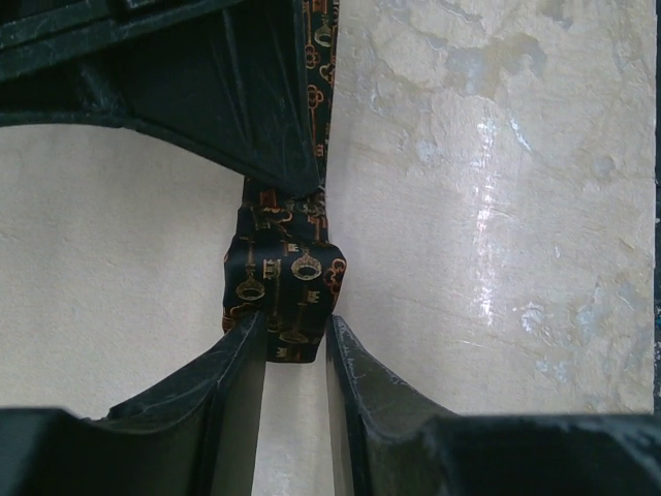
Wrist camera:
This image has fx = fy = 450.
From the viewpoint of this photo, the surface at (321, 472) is 18.8cm away.
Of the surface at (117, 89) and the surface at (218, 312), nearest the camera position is the surface at (117, 89).
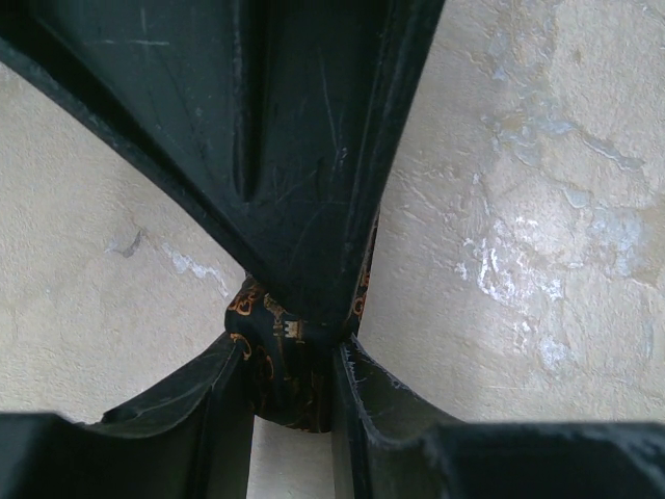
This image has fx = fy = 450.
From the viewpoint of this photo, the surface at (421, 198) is 15.9cm away.
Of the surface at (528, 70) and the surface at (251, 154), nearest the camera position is the surface at (251, 154).
